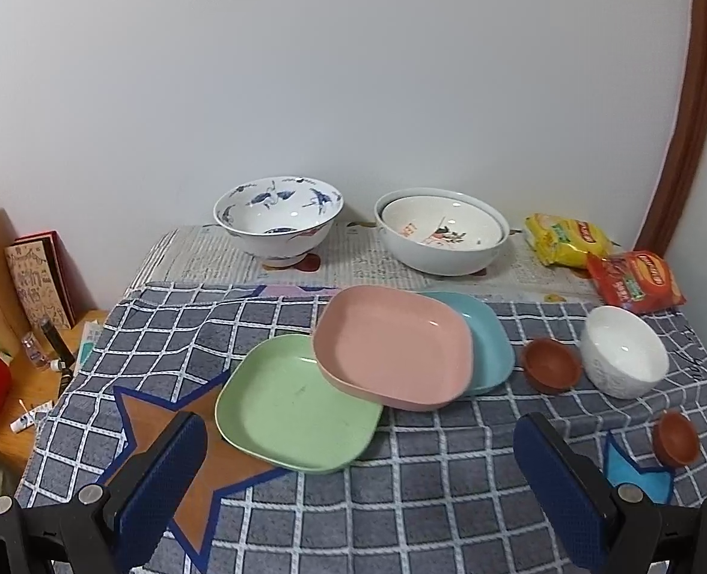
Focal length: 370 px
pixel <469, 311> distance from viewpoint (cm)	42.5
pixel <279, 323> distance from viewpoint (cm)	40.0
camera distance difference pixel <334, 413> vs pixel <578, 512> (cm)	26.4
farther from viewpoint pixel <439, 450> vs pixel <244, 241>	pixel <244, 241>
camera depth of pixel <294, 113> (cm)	51.6
